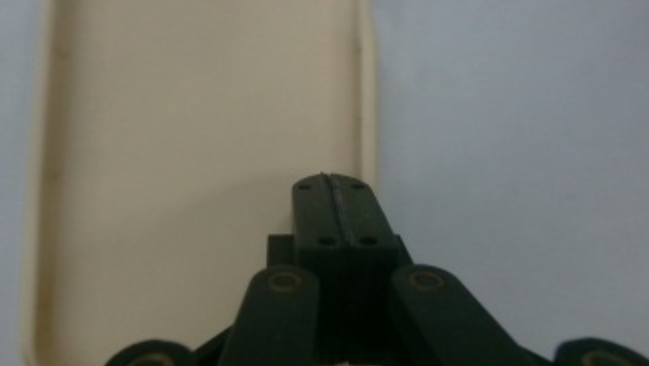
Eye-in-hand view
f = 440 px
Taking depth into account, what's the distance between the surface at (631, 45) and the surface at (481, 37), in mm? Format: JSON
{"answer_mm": 52}
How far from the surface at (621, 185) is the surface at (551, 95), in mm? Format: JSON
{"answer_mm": 38}
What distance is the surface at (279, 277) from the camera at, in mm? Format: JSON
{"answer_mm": 68}
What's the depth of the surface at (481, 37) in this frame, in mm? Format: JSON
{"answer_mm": 152}
